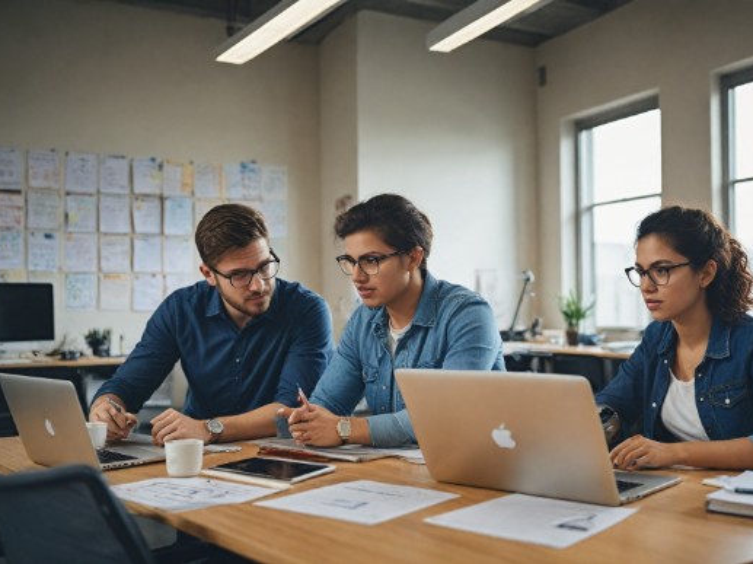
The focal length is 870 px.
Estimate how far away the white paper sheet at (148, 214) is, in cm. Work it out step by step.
Opposite edges: (147, 196), (147, 234)
Actual size ≈ 24.2 cm
Apparent size = 234 - 196 = 38 px
Depth = focal length * actual size / apparent size = 870 * 24.2 / 38 = 554.1 cm
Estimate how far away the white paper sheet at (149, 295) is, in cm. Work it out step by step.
Opposite edges: (148, 273), (148, 312)
Actual size ≈ 24.5 cm
Apparent size = 312 - 273 = 39 px
Depth = focal length * actual size / apparent size = 870 * 24.5 / 39 = 546.5 cm
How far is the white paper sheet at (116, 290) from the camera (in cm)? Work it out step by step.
Opposite edges: (114, 273), (114, 311)
Actual size ≈ 23.1 cm
Apparent size = 311 - 273 = 38 px
Depth = focal length * actual size / apparent size = 870 * 23.1 / 38 = 528.9 cm
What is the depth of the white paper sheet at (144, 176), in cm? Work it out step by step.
Opposite edges: (146, 157), (146, 194)
Actual size ≈ 23.3 cm
Apparent size = 194 - 157 = 37 px
Depth = focal length * actual size / apparent size = 870 * 23.3 / 37 = 547.9 cm
